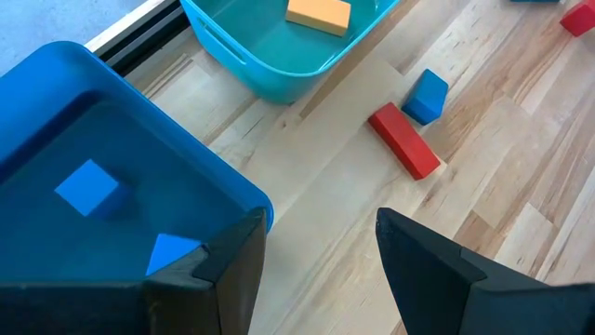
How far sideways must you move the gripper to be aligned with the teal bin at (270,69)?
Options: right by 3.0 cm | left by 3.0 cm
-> left by 3.0 cm
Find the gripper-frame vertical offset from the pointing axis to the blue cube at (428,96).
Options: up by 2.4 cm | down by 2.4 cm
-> up by 2.4 cm
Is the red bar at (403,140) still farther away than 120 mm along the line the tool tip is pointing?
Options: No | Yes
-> Yes
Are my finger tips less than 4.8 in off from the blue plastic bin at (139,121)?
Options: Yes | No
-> No
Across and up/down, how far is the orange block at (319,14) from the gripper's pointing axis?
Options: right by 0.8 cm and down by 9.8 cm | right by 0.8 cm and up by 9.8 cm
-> right by 0.8 cm and up by 9.8 cm
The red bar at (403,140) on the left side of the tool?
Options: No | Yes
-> No
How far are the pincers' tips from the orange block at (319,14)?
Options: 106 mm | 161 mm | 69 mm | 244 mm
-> 244 mm
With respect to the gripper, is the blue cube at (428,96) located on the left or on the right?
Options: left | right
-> right
